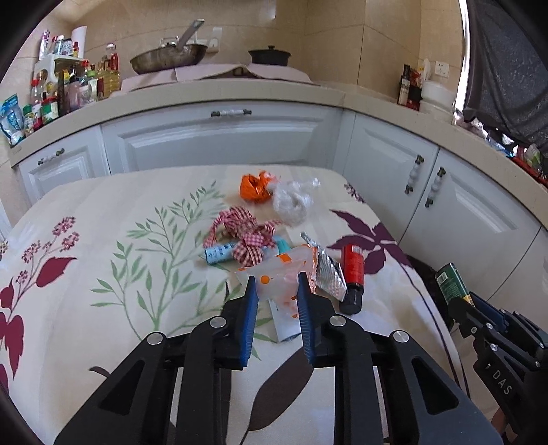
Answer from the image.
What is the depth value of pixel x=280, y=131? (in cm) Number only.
63.3

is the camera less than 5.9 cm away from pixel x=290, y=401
No

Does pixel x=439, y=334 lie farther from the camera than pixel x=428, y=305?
No

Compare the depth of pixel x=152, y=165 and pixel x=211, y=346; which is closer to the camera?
pixel x=211, y=346

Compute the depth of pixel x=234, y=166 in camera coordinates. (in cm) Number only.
39.0

